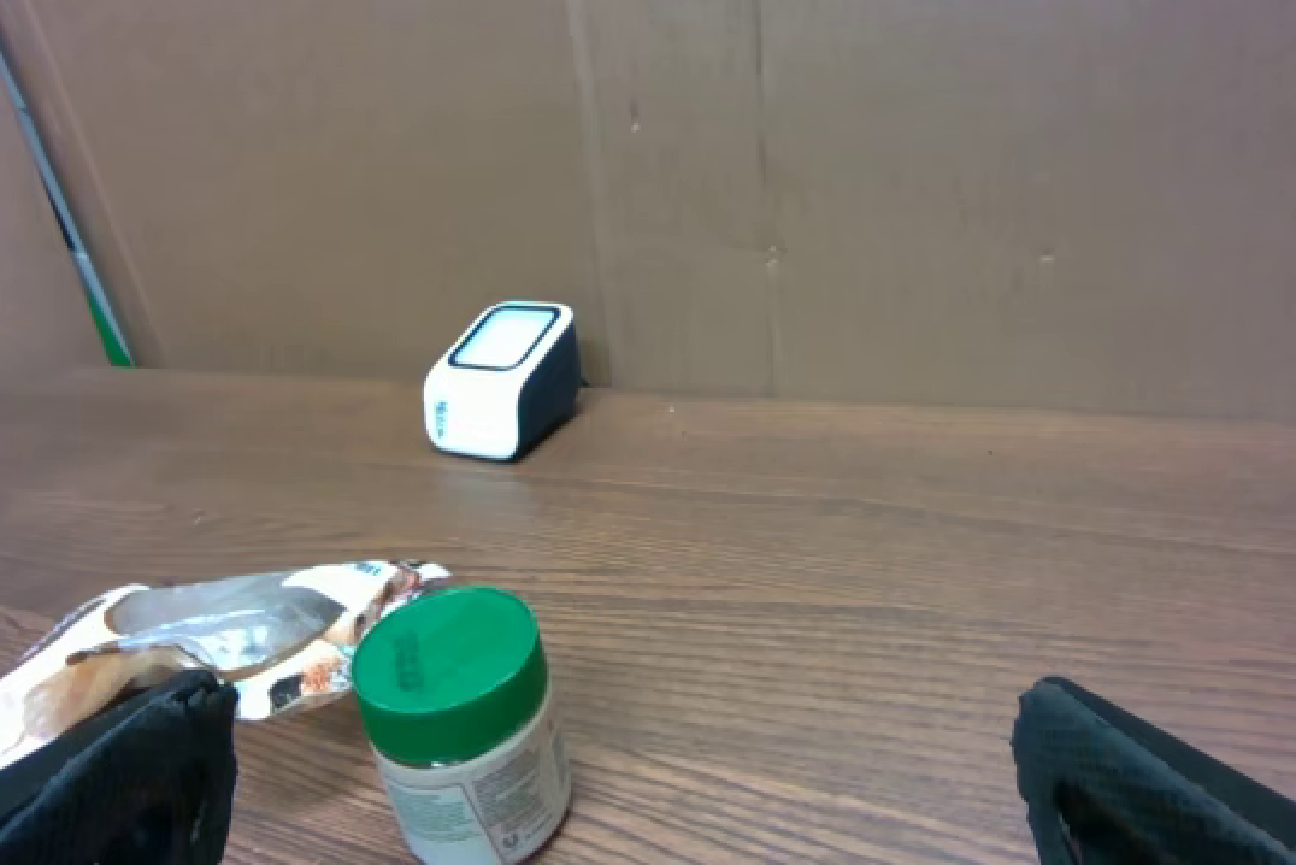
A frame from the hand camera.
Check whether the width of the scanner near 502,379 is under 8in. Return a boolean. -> True
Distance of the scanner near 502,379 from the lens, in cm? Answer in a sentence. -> In this image, the depth of the scanner near 502,379 is roughly 58.0cm.
